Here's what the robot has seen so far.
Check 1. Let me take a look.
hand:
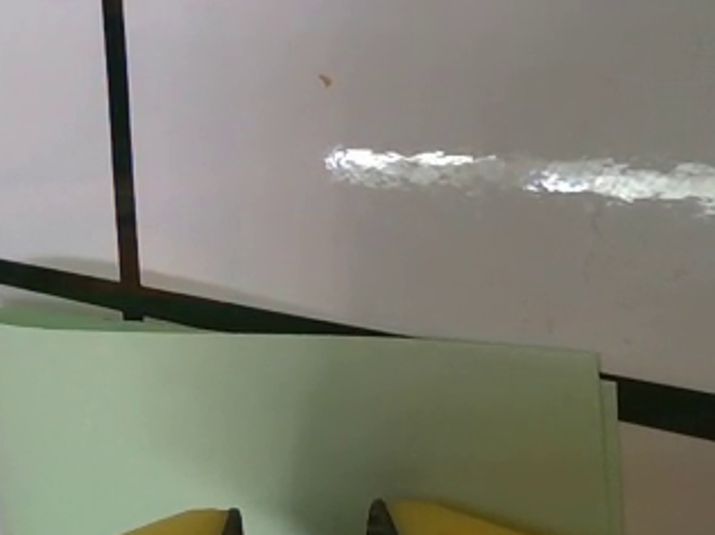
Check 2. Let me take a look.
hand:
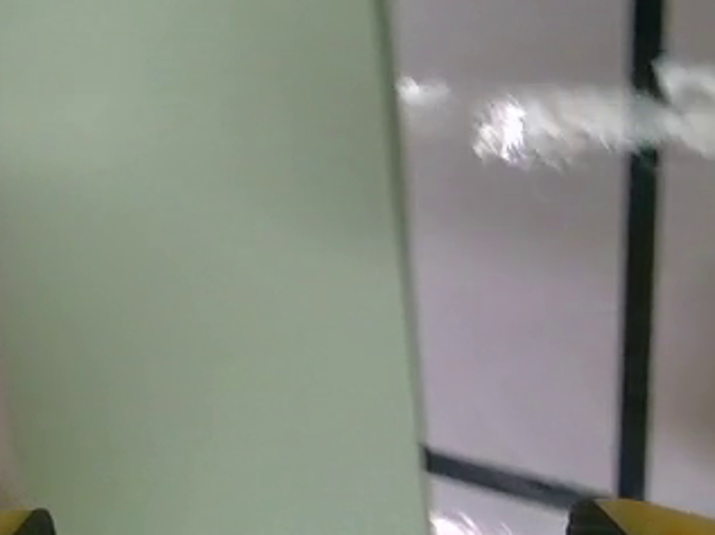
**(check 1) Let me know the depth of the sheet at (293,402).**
From where the picture was taken, the sheet at (293,402) is about 10.1 cm away.

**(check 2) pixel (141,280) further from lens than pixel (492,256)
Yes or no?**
yes

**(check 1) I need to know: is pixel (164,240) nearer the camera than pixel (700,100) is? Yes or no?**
no

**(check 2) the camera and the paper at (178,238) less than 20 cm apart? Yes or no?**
yes

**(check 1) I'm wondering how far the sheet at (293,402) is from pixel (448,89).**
Going straight from pixel (448,89) to the sheet at (293,402) covers 4.0 cm.

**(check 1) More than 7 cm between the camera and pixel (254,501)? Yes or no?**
yes

